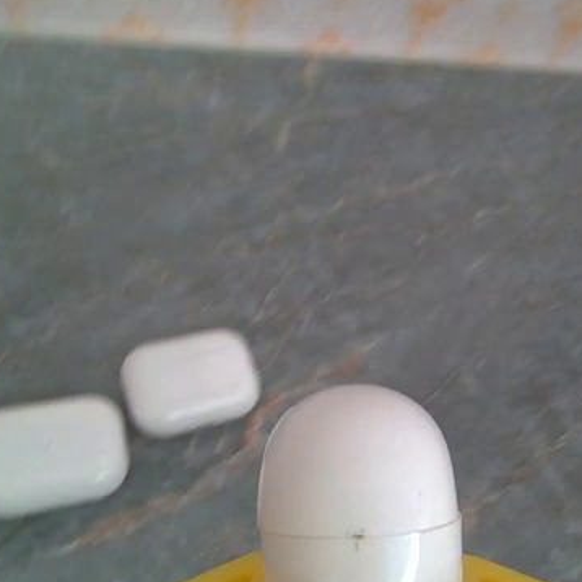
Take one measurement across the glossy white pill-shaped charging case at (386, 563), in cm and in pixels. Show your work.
Real size ≈ 1.9 cm
Endpoints: (265, 567), (460, 562)
Apparent size = sqrt((460 - 265)^2 + (567 - 562)^2) = 195 px
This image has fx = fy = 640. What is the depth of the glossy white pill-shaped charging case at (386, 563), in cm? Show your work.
Depth = focal length * real size / apparent size = 640 * 1.9 / 195 = 6.2 cm
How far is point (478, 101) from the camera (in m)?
0.492
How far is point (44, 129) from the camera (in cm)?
35.9
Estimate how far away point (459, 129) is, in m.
0.468
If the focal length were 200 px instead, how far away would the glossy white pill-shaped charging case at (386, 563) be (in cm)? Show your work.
Depth = focal length * real size / apparent size = 200 * 1.9 / 195 = 1.9 cm
